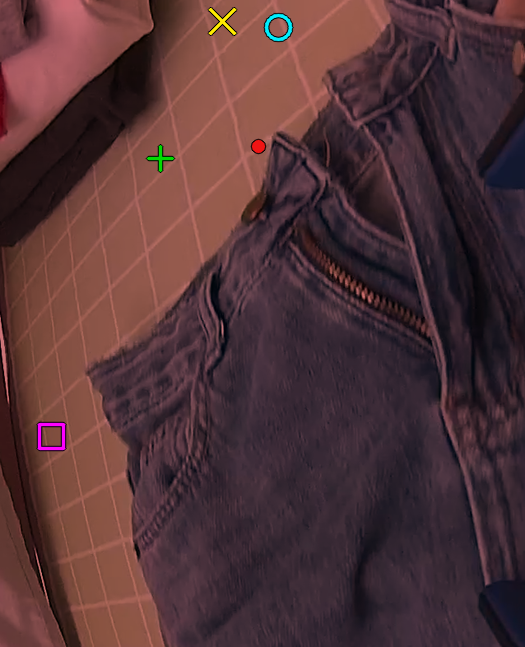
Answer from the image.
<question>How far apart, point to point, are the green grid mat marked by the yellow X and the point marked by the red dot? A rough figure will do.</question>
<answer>4 inches</answer>
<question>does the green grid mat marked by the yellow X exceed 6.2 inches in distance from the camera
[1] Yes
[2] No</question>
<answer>1</answer>
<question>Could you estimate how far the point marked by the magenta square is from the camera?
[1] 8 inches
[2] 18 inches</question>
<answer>2</answer>
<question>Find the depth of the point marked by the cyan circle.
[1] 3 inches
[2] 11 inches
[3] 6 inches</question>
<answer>2</answer>
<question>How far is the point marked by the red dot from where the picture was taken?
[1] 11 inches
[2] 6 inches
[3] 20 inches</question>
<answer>1</answer>
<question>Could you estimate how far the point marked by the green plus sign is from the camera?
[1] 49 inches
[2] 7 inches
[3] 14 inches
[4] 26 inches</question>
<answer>3</answer>
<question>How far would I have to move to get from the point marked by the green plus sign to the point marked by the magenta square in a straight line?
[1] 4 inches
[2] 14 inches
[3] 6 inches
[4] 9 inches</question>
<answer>4</answer>
